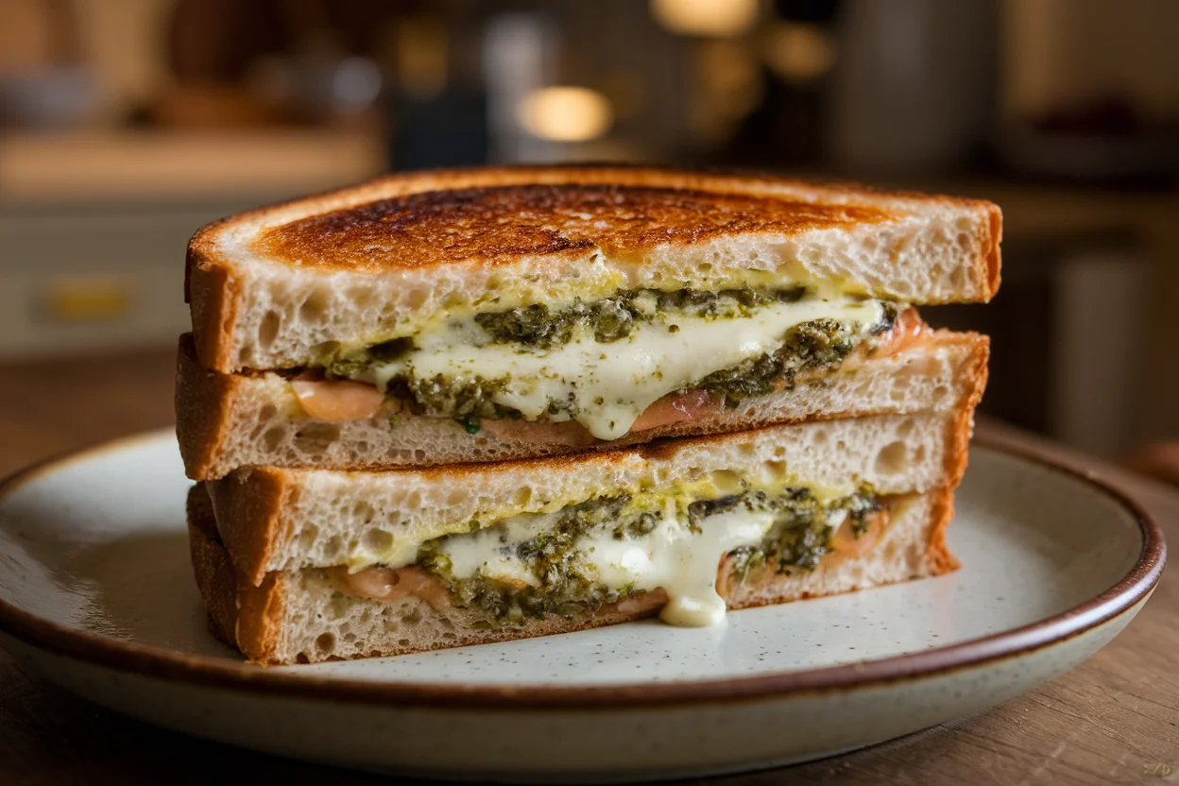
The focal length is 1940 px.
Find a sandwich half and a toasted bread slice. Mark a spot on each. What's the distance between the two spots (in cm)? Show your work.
Sandwich half: pixel (560, 314), depth ≈ 29.6 cm
Toasted bread slice: pixel (407, 437), depth ≈ 29.3 cm
Difference in the image plane ≈ 3.0 cm
Depth difference = 29.6 - 29.3 = 0.3 cm
Total distance = sqrt(difference in the image plane^2 + depth difference^2) = sqrt(3.0^2 + 0.3^2) = 3.0 cm
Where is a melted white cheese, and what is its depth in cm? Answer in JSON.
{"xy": [618, 362], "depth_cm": 29.6}
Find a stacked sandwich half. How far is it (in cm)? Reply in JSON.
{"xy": [572, 403], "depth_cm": 29.6}
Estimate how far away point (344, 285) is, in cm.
28.4
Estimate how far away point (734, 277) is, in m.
0.306
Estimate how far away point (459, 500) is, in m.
0.292
